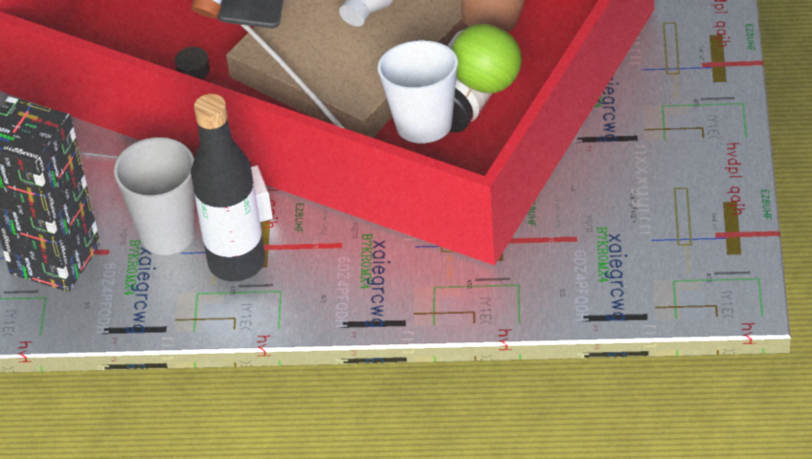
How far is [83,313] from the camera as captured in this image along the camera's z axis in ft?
8.840

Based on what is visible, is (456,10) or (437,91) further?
(456,10)

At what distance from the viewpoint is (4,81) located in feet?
9.464

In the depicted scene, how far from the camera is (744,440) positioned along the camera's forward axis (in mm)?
3515

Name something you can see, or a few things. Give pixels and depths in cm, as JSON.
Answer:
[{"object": "cup", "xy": [419, 89], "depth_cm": 268.1}, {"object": "bottle", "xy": [225, 197], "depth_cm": 261.0}]

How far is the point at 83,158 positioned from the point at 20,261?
174 millimetres

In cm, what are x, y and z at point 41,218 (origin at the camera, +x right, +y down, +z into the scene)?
(-36.1, -1.1, 263.1)

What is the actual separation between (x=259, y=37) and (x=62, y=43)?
0.217 m

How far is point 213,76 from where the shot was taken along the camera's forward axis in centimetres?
289.2

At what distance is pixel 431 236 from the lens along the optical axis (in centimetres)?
271.5

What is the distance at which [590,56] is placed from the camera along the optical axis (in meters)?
2.765

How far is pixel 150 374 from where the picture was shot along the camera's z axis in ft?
11.968

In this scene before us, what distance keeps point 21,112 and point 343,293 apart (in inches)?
14.60

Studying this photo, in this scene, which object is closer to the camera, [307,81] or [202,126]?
[202,126]

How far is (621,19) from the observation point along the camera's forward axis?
9.264ft

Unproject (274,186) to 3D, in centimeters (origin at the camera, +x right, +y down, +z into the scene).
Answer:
(-13.8, -4.5, 278.4)

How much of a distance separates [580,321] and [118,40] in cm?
64.6
